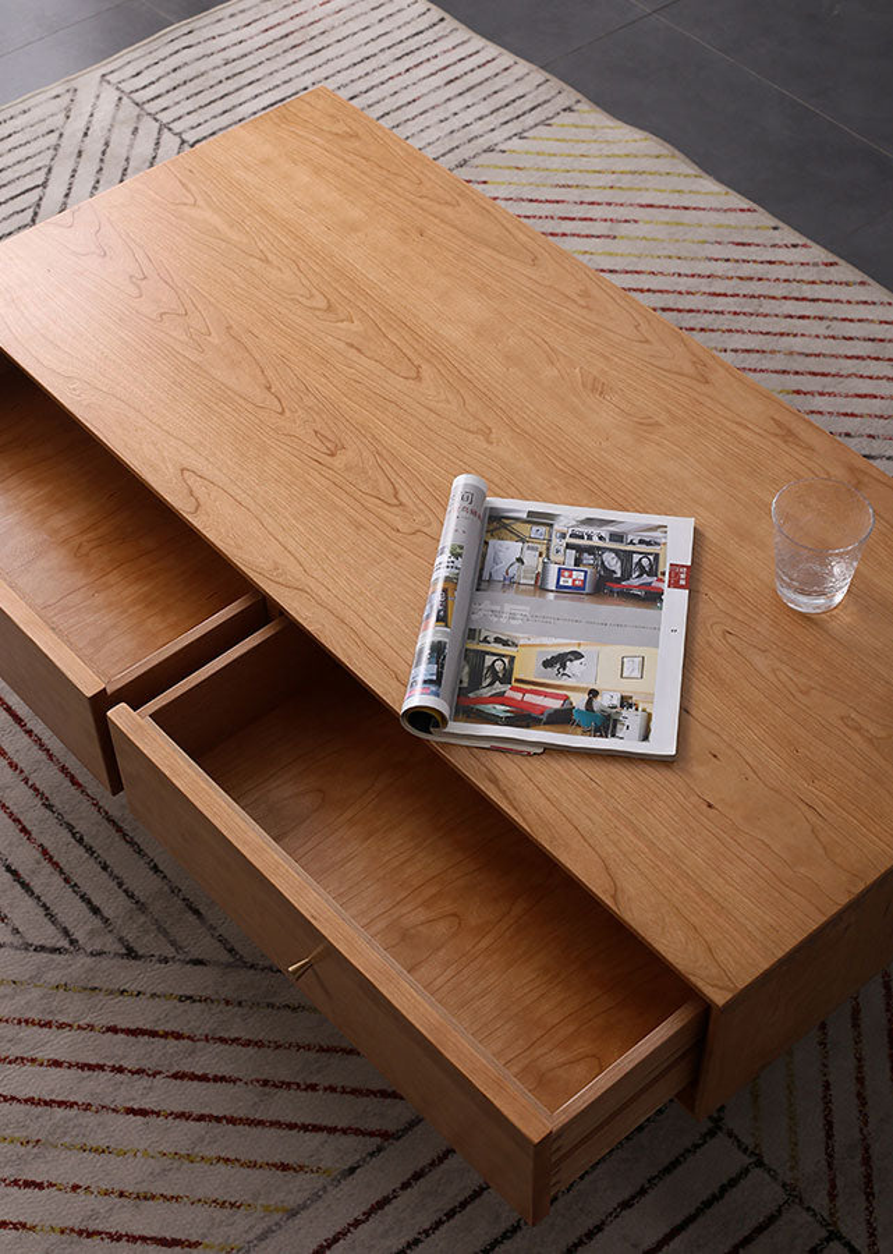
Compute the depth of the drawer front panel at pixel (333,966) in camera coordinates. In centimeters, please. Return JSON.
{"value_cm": 167.4}
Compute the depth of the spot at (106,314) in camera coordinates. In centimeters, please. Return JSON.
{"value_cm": 207.4}
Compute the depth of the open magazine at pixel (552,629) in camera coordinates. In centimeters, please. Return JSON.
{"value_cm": 181.6}
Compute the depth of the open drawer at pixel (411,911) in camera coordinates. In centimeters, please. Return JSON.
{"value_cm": 178.2}
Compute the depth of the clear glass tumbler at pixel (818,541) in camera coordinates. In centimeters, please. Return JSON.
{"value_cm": 183.3}
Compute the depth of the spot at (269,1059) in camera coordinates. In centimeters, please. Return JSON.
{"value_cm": 190.5}
